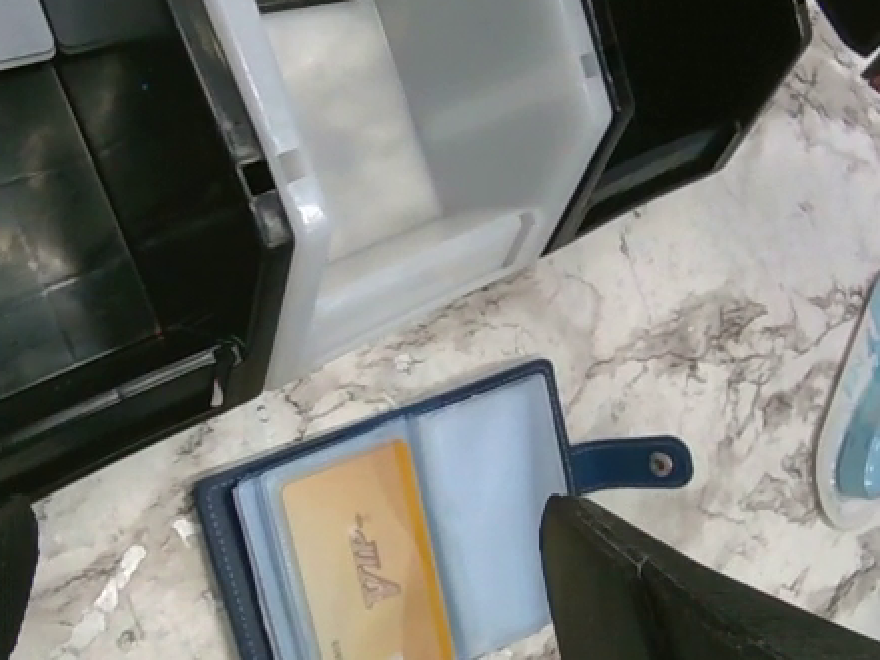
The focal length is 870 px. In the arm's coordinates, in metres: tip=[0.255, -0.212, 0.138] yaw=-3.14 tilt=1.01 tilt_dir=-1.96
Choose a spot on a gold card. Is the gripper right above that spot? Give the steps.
Gold card: at (371, 566)
Where the gripper would land: (78, 476)
Offset right in the picture ≈ 0.098 m
Offset up in the picture ≈ -0.034 m
Picture right, in the arm's axes = (cos(yaw), sin(yaw)) = (cos(-3.14), sin(-3.14)) = (-1.000, -0.002)
Picture up, in the arm's axes = (-sin(yaw), cos(yaw)) = (0.002, -1.000)
Move = offset right × picture right + offset up × picture up = 0.098 × (-1.000, -0.002) + (-0.034) × (0.002, -1.000) = (-0.098, 0.034) m
Target = tip + move = (0.255, -0.212) + (-0.098, 0.034) = (0.157, -0.178) m
Length of the move = √((-0.098)² + 0.034²) = 0.104 m
Lined up (within 0.02 m)? 0.104 ≥ 0.02, so no
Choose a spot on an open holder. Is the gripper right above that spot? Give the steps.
Open holder: at (506, 446)
Where the gripper would land: (78, 476)
Offset right in the picture ≈ 0.158 m
Offset up in the picture ≈ 0.007 m
Picture right, in the arm's axes = (cos(yaw), sin(yaw)) = (cos(-3.14), sin(-3.14)) = (-1.000, -0.002)
Picture up, in the arm's axes = (-sin(yaw), cos(yaw)) = (0.002, -1.000)
Move = offset right × picture right + offset up × picture up = 0.158 × (-1.000, -0.002) + 0.007 × (0.002, -1.000) = (-0.158, -0.007) m
Target = tip + move = (0.255, -0.212) + (-0.158, -0.007) = (0.097, -0.219) m
Length of the move = √((-0.158)² + (-0.007)²) = 0.158 m
Lined up (within 0.02 m)? 0.158 ≥ 0.02, so no
